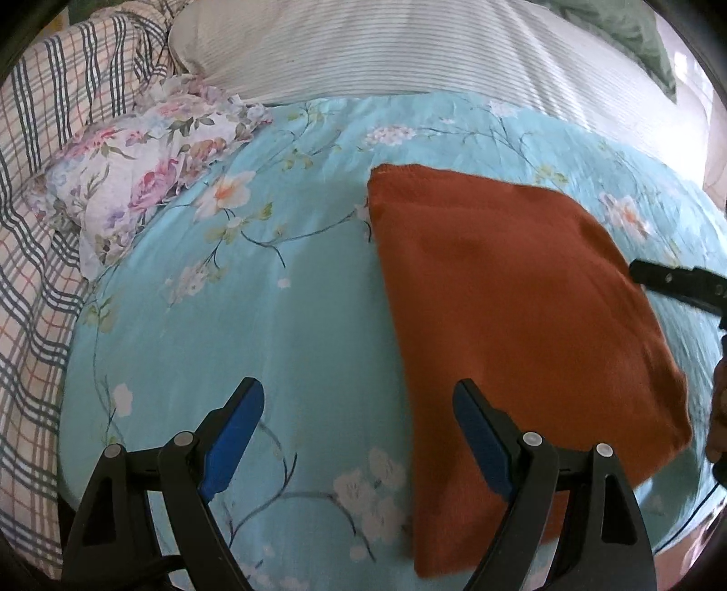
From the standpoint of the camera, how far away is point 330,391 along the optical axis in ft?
0.576

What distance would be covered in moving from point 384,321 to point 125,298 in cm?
29.5

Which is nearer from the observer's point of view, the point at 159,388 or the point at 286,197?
the point at 159,388

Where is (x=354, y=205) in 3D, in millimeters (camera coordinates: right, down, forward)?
(-4, -104, 280)

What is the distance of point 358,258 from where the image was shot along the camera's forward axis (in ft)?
0.785

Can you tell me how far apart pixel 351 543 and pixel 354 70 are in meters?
0.628

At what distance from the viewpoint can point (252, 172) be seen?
13.52 inches

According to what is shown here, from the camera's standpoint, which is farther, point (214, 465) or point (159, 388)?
point (159, 388)

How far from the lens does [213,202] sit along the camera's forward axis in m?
0.323

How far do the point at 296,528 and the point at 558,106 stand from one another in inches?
28.50

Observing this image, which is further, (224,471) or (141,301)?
(141,301)

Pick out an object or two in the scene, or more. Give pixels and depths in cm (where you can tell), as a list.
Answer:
- white striped pillow [409,50]
- light blue floral bedspread [273,291]: 22.8 cm
- plaid blanket [37,227]
- floral pillow [136,182]: 29.3 cm
- folded rust-orange cloth [509,300]: 15.8 cm

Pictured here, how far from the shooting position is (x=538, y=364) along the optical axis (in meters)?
0.133

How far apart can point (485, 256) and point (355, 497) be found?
0.178m

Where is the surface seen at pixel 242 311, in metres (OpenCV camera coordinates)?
(-0.096, 0.005, 0.220)

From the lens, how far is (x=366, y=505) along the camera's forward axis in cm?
13.1

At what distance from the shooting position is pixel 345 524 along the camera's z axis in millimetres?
124

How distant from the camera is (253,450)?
0.509ft
